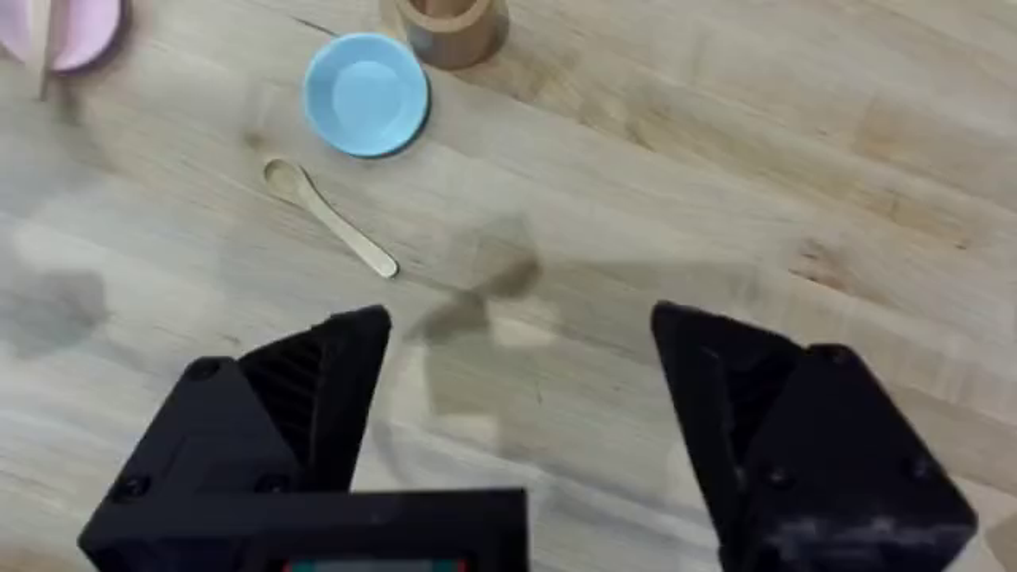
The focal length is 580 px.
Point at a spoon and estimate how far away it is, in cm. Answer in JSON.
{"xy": [288, 180], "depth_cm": 38.1}
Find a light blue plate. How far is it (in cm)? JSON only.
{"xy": [366, 81], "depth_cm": 38.1}
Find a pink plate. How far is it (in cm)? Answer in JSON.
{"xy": [100, 30], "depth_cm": 37.1}
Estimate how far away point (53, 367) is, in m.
0.38
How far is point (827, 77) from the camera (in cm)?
39.7
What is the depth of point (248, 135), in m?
0.38
